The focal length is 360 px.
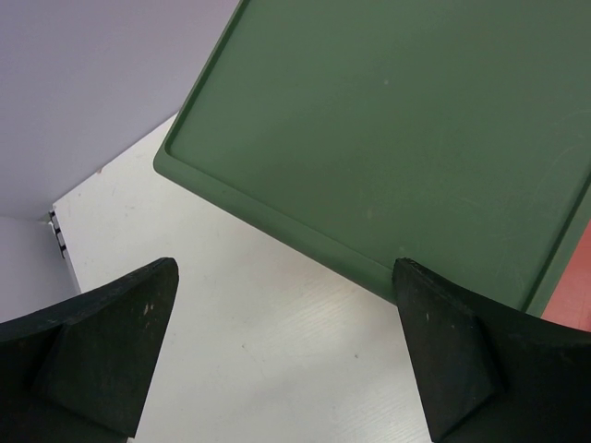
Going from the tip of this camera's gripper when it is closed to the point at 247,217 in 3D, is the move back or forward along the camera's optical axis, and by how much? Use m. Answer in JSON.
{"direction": "forward", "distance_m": 0.030}

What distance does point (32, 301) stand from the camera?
17.76 inches

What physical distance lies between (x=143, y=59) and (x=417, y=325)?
1.296ft

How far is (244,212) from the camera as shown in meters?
0.180

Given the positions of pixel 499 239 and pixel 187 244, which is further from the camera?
pixel 187 244

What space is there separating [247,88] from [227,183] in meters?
0.054

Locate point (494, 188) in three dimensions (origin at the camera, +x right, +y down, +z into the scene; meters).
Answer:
(0.083, -0.016, 0.152)

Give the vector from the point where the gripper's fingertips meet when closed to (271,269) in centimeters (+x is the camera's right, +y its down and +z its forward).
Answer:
(-2.4, 3.2, 25.1)

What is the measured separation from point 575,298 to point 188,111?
351 mm

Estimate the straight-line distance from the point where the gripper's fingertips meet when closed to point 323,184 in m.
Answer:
0.047

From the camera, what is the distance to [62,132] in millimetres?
412

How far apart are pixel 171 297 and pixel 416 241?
10.6 cm

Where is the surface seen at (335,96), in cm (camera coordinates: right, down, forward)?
(1.9, -6.5, 18.0)

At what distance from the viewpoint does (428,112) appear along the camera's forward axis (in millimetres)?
165

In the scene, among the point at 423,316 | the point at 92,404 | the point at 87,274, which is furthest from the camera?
the point at 87,274

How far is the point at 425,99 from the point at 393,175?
1.54 inches

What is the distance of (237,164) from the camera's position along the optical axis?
18.7cm

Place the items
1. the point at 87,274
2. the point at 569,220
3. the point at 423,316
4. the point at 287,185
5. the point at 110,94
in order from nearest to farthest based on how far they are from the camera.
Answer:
the point at 423,316 → the point at 569,220 → the point at 287,185 → the point at 110,94 → the point at 87,274

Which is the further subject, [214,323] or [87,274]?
[87,274]

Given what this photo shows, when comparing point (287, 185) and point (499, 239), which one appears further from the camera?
point (287, 185)

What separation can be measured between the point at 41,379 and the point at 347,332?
320 mm

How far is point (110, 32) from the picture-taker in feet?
1.123

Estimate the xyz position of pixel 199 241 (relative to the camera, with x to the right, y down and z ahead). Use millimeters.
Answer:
(-119, 18, 432)

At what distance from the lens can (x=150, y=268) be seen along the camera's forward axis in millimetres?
131

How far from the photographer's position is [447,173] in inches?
6.24

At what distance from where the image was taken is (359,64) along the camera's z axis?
7.05 inches

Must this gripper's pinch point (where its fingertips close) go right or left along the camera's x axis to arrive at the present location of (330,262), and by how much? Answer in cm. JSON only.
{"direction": "right", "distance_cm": 2.1}
